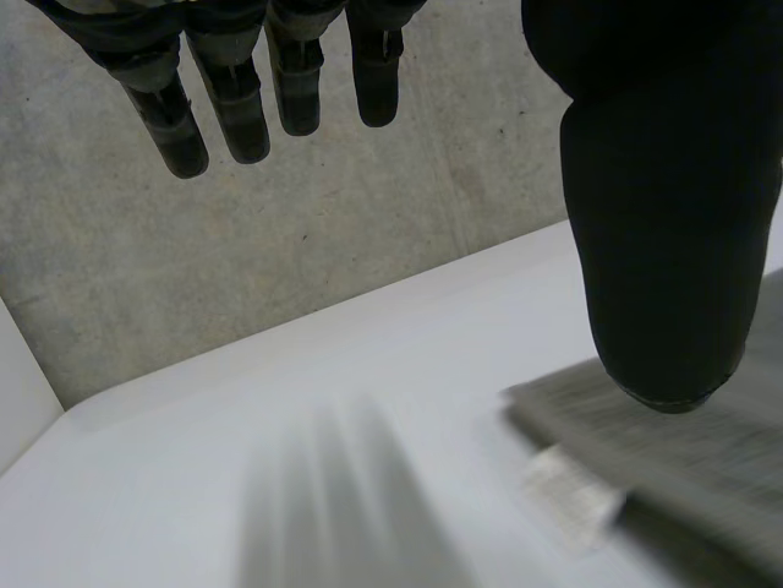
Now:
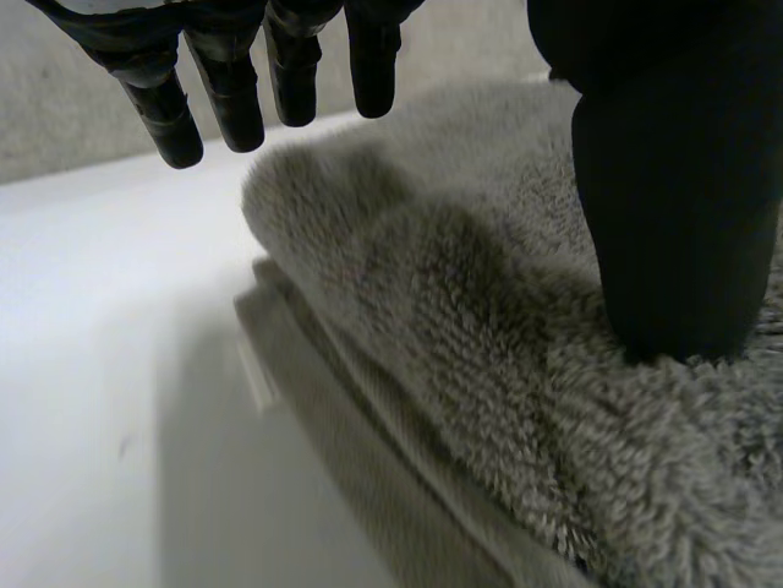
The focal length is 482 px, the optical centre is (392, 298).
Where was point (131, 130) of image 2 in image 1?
[363, 271]
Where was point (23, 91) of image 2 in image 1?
[290, 253]
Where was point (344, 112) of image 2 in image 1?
[535, 230]
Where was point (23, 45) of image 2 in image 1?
[293, 219]
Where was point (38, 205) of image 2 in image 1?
[307, 341]
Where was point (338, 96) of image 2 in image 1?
[528, 217]
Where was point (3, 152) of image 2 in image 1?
[272, 302]
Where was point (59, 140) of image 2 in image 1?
[311, 287]
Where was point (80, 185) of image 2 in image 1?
[333, 321]
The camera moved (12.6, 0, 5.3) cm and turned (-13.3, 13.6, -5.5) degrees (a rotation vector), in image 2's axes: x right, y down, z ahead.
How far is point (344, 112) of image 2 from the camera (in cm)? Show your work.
Same point in image 1: (535, 230)
Lens distortion: small
Corrected for the turn = (535, 230) rotated by (13.3, -13.6, 5.5) degrees = (432, 124)
Disparity in x = 432 - 344 = 88 px
Pixels from centre = 432 - 392 = 40 px
Depth = (focal length * move right - pixels from centre * move ahead) / disparity = (482 * 12.6 - 40 * 5.3) / 88 = (6073.2 - 212) / 88 = 5861.2 / 88 = 66.6 cm
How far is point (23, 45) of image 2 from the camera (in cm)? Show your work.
Same point in image 1: (293, 219)
Lens distortion: small
Corrected for the turn = (293, 219) rotated by (13.3, -13.6, 5.5) degrees = (168, 67)
Disparity in x = 168 - 23 = 145 px
Pixels from centre = 168 - 392 = -224 px
Depth = (focal length * move right - pixels from centre * move ahead) / disparity = (482 * 12.6 - (-224) * 5.3) / 145 = (6073.2 - (-1187.2)) / 145 = 7260.4 / 145 = 50.1 cm
